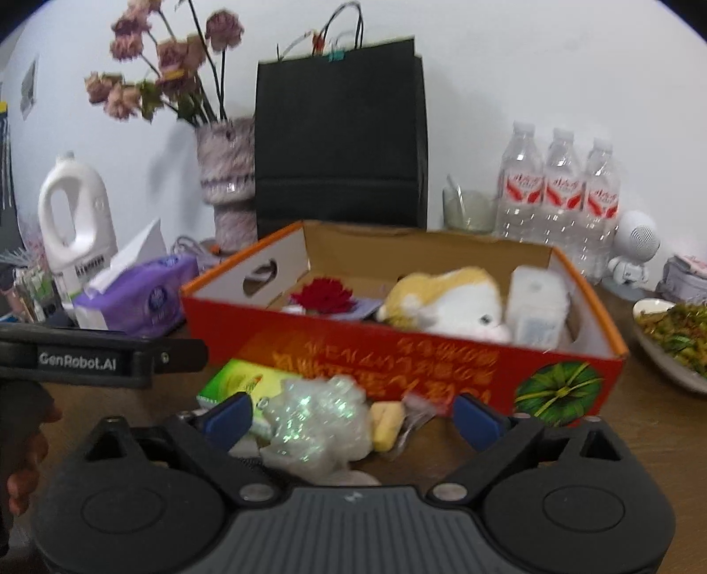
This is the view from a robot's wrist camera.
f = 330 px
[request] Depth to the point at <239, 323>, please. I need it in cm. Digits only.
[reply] 22.9
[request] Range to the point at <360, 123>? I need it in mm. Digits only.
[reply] 381
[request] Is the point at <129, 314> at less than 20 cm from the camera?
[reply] no
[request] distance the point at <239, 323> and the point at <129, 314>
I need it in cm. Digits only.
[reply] 14.1
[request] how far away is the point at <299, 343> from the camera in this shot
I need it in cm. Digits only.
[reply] 21.9
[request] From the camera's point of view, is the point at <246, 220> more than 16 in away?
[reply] yes
